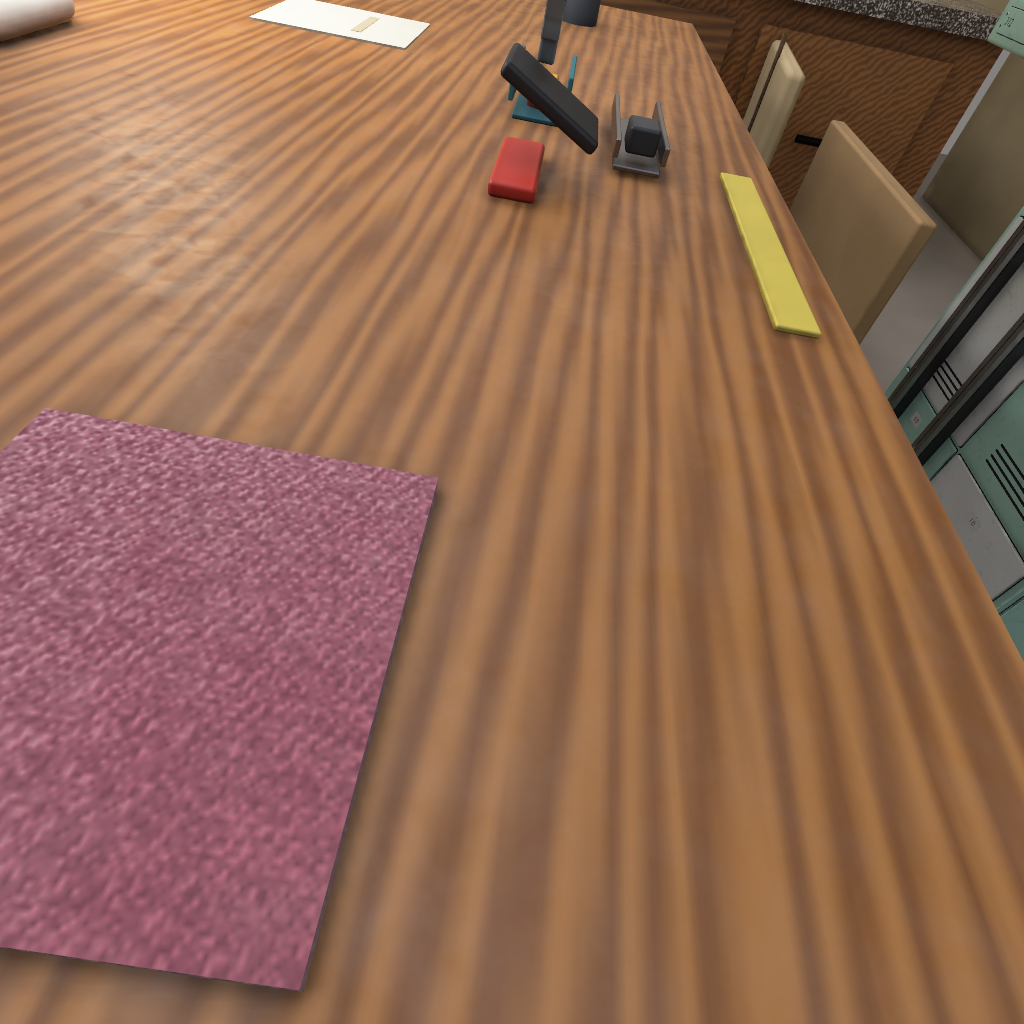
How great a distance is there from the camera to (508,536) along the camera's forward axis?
391mm

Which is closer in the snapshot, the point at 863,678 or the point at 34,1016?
the point at 34,1016

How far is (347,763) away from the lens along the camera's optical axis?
0.896ft

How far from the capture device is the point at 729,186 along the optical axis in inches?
34.66

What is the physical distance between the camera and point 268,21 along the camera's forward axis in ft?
3.767

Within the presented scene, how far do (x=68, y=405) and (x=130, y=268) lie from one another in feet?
0.625

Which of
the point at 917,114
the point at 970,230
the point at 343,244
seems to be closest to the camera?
the point at 343,244

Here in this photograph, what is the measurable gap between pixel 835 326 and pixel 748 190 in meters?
0.354

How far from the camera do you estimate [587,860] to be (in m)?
0.272

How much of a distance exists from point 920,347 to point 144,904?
1.438m

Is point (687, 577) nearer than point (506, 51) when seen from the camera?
Yes

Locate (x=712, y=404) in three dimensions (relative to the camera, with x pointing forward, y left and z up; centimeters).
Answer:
(52.2, -17.5, 9.4)

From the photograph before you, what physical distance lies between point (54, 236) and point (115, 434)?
0.310 m

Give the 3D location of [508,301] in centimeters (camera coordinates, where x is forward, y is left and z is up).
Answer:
(58.9, 0.3, 20.7)

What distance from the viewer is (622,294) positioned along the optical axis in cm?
63.1

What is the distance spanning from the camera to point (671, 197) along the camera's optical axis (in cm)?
84.0

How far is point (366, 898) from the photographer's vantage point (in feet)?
0.822

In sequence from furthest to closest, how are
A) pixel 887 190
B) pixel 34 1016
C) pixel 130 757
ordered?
pixel 887 190
pixel 130 757
pixel 34 1016

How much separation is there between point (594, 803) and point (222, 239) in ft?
1.975

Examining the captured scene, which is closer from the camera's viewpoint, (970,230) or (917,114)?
(917,114)

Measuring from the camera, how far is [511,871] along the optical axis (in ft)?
0.868

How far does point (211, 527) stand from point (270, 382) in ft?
0.508

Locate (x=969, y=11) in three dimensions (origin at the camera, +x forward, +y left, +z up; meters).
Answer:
(2.041, -1.558, 1.705)
